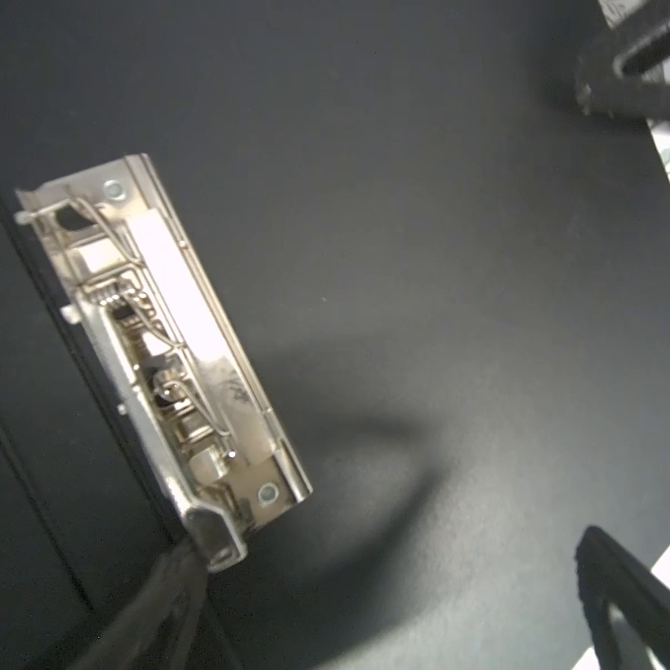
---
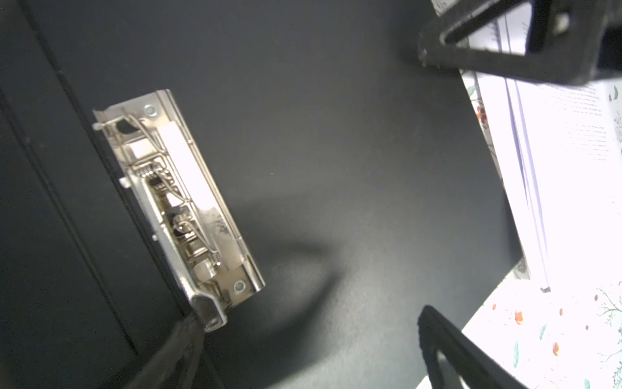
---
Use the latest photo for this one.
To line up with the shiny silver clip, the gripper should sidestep left.
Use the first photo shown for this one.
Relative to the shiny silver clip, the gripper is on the right.
